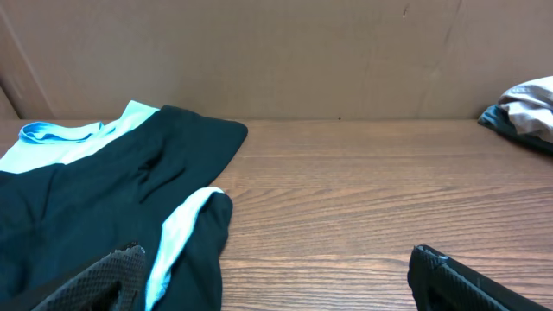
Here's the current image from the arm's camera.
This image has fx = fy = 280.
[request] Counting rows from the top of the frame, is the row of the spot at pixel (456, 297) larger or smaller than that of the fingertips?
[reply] larger
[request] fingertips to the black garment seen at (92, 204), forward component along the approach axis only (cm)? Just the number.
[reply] 18.9
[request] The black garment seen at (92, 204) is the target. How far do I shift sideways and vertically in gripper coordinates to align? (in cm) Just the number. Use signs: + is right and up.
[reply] [-21.0, -11.7]
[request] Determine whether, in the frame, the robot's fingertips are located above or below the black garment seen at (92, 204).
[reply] below
